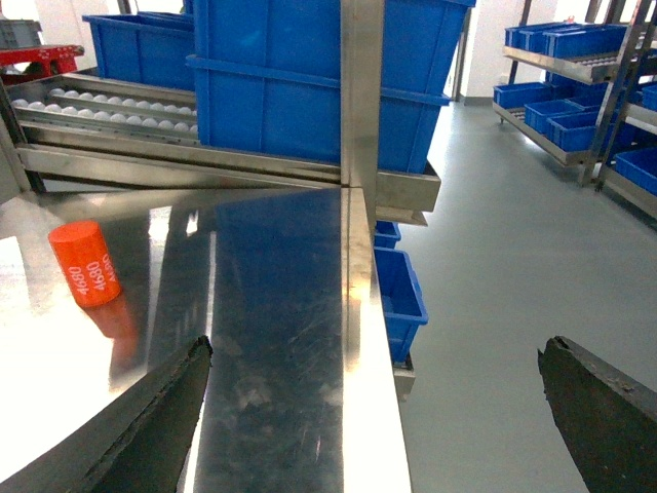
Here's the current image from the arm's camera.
end effector to the orange disc located at (78,245) axial: 28.1 centimetres
side shift to align with the orange disc located at (78,245): Left 27.2 centimetres
